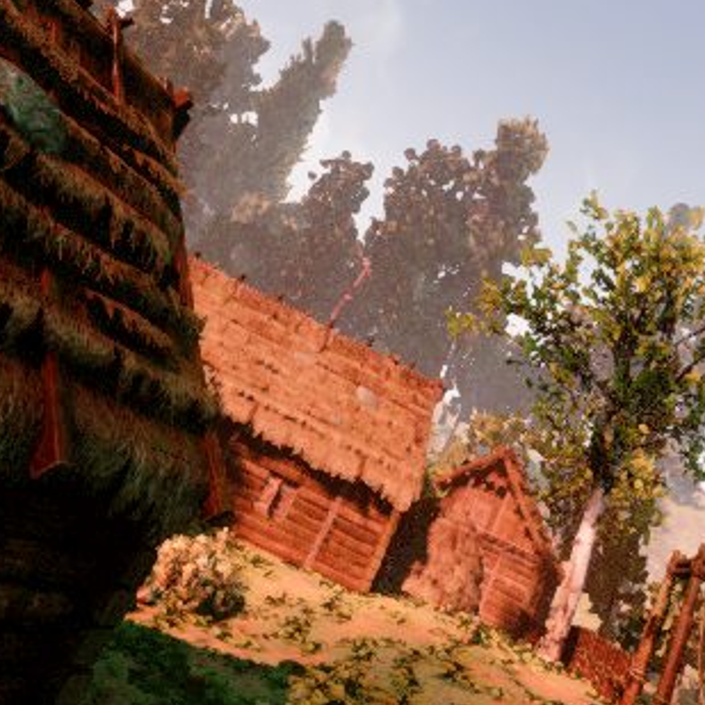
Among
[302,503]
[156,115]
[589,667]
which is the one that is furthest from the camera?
[302,503]

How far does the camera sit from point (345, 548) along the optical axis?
25.4 m

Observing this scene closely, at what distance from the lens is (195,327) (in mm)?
8684

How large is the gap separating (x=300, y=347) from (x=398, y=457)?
5.73 m

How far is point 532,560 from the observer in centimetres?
3708

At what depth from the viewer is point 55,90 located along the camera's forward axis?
8236mm

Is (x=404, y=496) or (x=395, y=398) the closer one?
(x=404, y=496)

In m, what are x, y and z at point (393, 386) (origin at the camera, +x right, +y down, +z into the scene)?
(1.74, 1.15, 28.87)

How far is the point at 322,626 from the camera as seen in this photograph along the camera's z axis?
63.3 ft

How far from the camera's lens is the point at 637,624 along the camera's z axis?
931 inches

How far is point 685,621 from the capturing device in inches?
544

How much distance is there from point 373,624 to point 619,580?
33.4m

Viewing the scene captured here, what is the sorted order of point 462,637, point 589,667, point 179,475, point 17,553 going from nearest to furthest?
point 17,553, point 179,475, point 462,637, point 589,667

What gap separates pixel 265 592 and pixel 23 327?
16324 millimetres

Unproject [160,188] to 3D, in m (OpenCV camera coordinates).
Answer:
(-2.45, -2.20, 9.69)

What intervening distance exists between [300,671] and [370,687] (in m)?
1.50

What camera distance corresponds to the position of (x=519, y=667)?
59.4 feet

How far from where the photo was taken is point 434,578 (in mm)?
25886

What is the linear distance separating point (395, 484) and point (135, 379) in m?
18.8

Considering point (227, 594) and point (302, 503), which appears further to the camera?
point (302, 503)

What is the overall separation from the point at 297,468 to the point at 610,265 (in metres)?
13.3

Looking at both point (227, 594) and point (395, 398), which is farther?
point (395, 398)

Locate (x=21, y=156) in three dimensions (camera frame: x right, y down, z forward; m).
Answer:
(-3.03, -1.87, 7.02)
